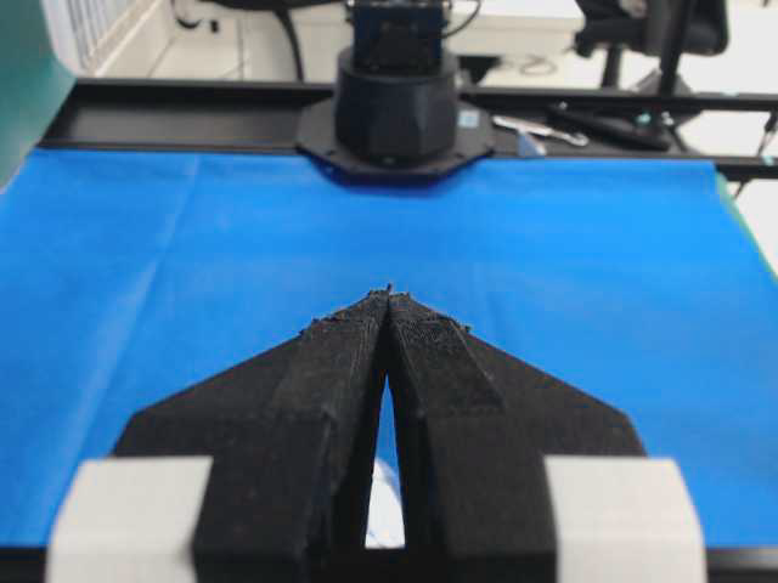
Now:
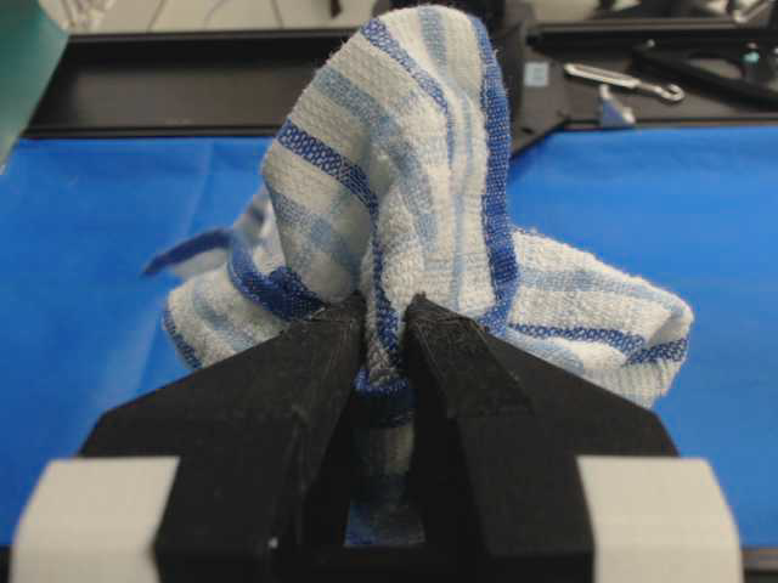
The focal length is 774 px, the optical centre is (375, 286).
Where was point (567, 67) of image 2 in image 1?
[495, 118]
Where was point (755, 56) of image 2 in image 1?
[647, 117]
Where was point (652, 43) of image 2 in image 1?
[564, 104]
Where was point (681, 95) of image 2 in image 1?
[586, 141]
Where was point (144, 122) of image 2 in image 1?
[140, 142]
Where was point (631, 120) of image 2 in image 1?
[543, 153]
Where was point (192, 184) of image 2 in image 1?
[182, 185]
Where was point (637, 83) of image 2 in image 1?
[550, 132]
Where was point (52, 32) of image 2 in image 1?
[62, 73]
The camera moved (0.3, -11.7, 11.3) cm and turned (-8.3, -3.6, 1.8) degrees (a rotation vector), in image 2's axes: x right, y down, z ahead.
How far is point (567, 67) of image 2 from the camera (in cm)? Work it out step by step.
In image 1: (495, 118)
Lens distortion: small
With the camera's turn undone = (495, 118) rotated by (8.3, 3.6, -1.8) degrees = (544, -12)
Disparity in y = -12 - 67 = -79 px
Pixels from centre = -12 - 286 = -298 px
Depth = (focal length * move down - pixels from centre * move ahead) / disparity = (774 * (-11.7) - (-298) * 11.3) / (-79) = (-9055.8 - (-3367.4)) / (-79) = -5688.4 / (-79) = 72.0 cm
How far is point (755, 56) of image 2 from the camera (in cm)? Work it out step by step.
In image 1: (647, 117)
Lens distortion: small
With the camera's turn undone = (647, 117) rotated by (8.3, 3.6, -1.8) degrees = (709, -21)
Disparity in y = -21 - 56 = -77 px
Pixels from centre = -21 - 286 = -307 px
Depth = (focal length * move down - pixels from centre * move ahead) / disparity = (774 * (-11.7) - (-307) * 11.3) / (-77) = (-9055.8 - (-3469.1)) / (-77) = -5586.7 / (-77) = 72.6 cm
